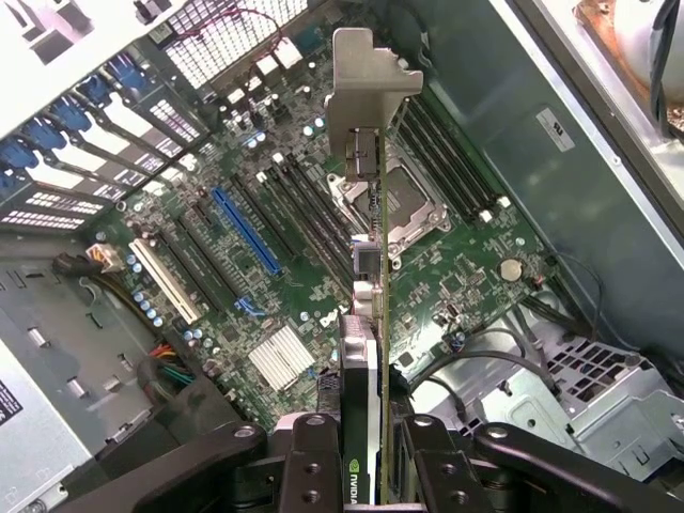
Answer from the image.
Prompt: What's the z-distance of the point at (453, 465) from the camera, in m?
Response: 0.088 m.

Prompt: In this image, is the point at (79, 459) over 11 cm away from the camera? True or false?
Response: True.

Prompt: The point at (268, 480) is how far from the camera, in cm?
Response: 10.0 cm.

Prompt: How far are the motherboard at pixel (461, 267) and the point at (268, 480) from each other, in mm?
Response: 308 mm.

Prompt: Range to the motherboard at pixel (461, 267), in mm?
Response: 378 mm.

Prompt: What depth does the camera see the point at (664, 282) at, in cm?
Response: 26.0 cm.

